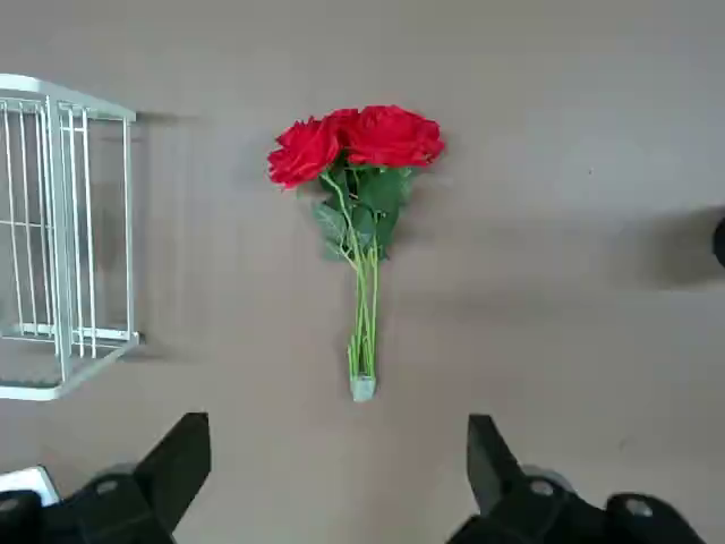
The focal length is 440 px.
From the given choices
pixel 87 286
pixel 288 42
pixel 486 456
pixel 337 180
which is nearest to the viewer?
pixel 486 456

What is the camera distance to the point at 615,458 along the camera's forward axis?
2.103ft

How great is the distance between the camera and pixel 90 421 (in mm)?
647

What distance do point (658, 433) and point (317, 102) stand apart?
66.8cm

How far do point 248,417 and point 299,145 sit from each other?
398 millimetres

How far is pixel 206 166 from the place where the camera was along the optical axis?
22.80 inches

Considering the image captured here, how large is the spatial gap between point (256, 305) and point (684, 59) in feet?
2.082

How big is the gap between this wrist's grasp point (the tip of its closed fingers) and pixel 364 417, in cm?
50.6

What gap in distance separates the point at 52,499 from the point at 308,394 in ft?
1.416

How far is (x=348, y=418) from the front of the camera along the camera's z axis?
25.16 inches

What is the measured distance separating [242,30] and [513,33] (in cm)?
33.9

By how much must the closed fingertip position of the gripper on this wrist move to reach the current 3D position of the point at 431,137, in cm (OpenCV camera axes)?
(8.3, -20.8, 33.5)

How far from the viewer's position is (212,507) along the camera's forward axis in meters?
0.670

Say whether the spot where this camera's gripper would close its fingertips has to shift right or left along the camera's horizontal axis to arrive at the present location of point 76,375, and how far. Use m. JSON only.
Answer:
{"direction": "left", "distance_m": 0.313}

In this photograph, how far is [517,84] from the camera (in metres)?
0.554

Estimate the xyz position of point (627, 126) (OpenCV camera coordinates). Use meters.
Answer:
(0.337, -0.195, 0.560)

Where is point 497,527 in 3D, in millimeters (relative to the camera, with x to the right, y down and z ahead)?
(24, 44, 77)

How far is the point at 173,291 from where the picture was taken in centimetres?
61.0

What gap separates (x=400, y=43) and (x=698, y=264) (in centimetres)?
49.3

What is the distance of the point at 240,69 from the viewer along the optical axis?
0.557m

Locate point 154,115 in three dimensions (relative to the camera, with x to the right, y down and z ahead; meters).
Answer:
(-0.273, -0.212, 0.568)

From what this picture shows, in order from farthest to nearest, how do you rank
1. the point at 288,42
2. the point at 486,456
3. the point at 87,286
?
the point at 87,286
the point at 288,42
the point at 486,456

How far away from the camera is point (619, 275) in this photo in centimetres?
59.4

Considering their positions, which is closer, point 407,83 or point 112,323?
point 407,83

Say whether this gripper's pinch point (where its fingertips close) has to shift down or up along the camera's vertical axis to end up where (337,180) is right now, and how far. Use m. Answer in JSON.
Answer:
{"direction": "up", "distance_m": 0.164}

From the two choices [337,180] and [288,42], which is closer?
[337,180]
